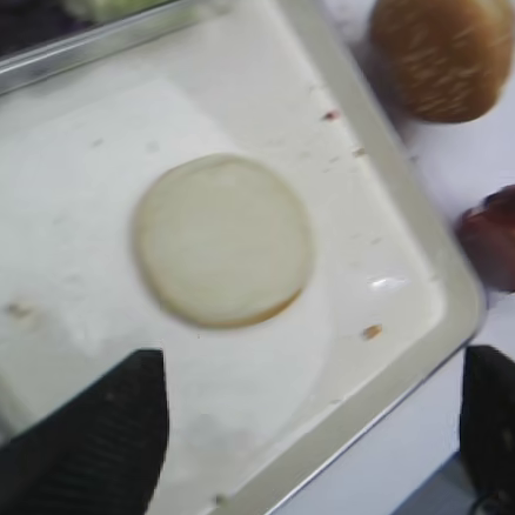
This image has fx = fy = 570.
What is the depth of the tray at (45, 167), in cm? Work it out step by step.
Real size ≈ 23.1 cm
Opposite edges: (75, 70), (310, 477)
Apparent size = √((310 − 75)² + (477 − 70)²) = 470 px
Depth = focal length × real size / apparent size = 570 × 23.1 / 470 = 28.0 cm
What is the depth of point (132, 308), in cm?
28.1
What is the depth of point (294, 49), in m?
0.34
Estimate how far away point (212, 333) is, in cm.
29.7
